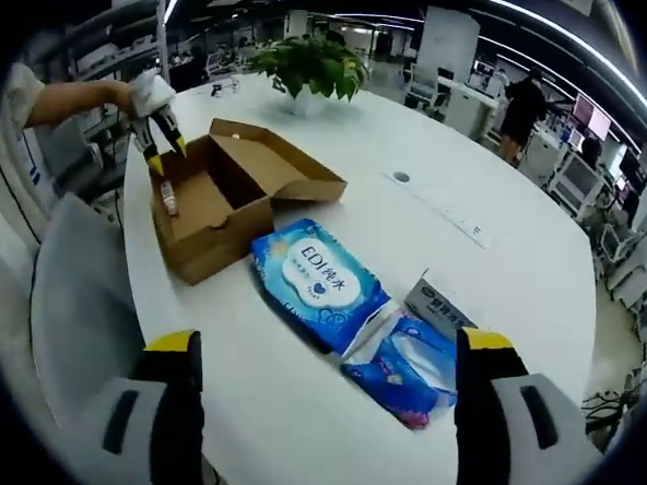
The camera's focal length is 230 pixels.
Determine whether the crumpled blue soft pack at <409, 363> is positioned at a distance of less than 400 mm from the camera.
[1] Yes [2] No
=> [1]
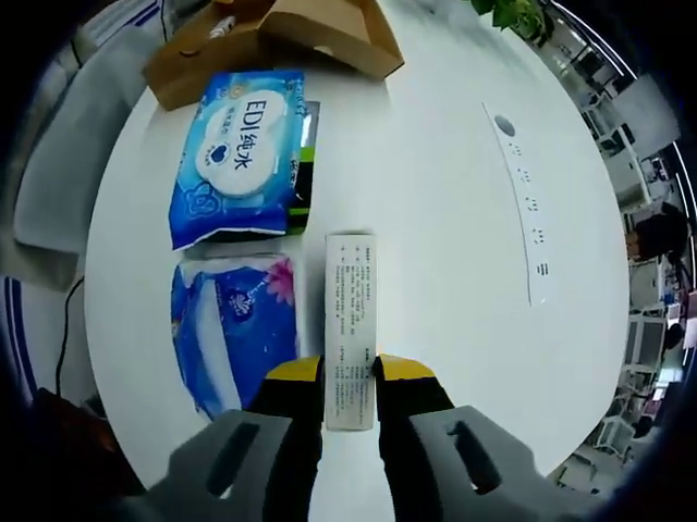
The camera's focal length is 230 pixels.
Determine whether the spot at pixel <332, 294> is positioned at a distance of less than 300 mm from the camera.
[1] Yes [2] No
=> [1]
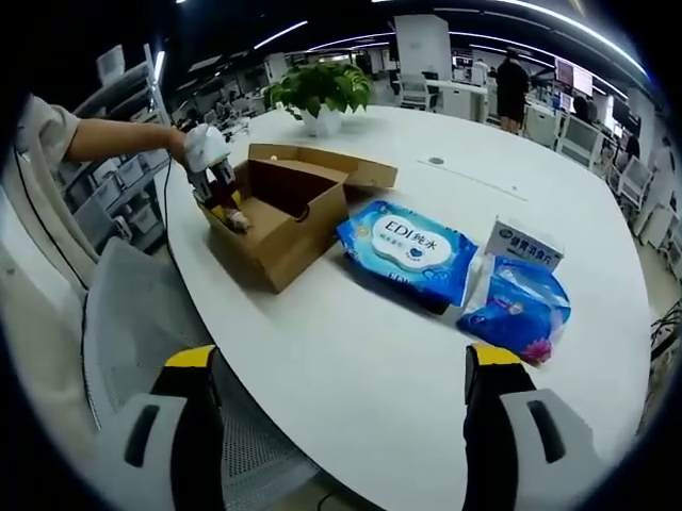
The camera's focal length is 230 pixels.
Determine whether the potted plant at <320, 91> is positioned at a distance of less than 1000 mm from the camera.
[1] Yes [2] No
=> [1]
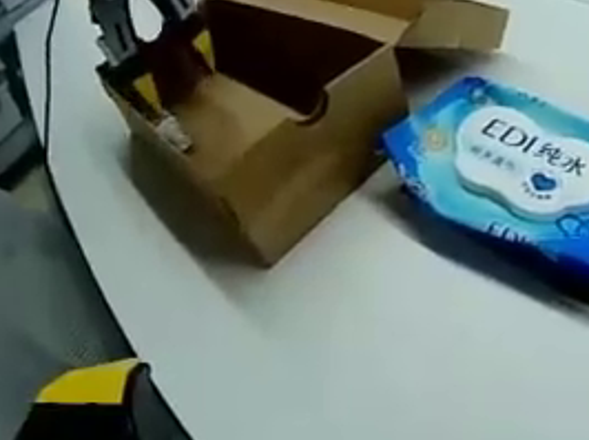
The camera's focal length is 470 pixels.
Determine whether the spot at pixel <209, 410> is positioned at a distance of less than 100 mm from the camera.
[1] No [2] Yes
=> [1]
